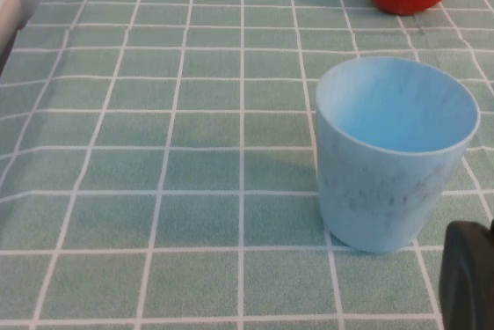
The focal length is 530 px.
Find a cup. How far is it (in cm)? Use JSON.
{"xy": [390, 163], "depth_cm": 24.1}
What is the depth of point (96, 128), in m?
0.368
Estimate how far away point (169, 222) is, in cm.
30.5
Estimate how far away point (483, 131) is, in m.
0.382
